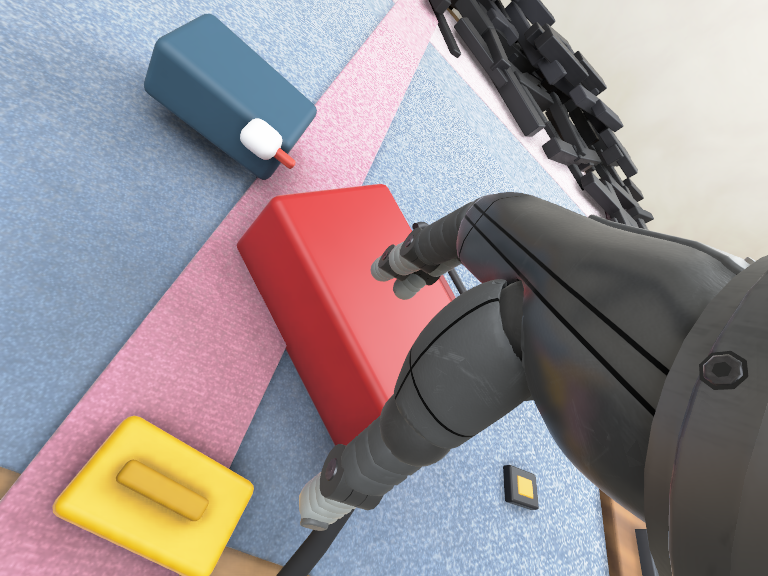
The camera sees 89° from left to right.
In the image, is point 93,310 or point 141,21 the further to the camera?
point 141,21

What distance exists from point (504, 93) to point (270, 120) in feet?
2.826

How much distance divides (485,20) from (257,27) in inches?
28.90

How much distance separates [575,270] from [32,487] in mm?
278

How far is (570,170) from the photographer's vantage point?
1157 millimetres

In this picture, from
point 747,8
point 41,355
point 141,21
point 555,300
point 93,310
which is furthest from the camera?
point 747,8

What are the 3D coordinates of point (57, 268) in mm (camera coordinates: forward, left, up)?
(256, 213, 13)

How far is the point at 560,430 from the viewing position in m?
0.064

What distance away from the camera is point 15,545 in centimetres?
19.3

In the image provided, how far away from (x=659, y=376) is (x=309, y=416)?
0.308 meters

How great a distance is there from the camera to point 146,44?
37.4cm

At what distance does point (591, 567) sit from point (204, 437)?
49.2 centimetres

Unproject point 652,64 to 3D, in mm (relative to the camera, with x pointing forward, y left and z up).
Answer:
(1472, -1006, 837)

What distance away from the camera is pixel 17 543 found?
19.4 cm

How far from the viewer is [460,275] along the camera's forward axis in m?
0.557

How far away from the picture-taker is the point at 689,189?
5.843ft

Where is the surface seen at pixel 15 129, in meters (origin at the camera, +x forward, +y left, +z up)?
(0.273, 0.256, 0.110)

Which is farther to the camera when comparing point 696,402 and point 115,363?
point 115,363

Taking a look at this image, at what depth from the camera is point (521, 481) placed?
17.46 inches

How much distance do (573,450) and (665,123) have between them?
2033 millimetres

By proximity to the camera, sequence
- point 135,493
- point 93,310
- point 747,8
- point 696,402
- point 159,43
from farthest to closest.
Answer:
point 747,8, point 159,43, point 93,310, point 135,493, point 696,402

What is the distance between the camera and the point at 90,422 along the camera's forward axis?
23.0 cm
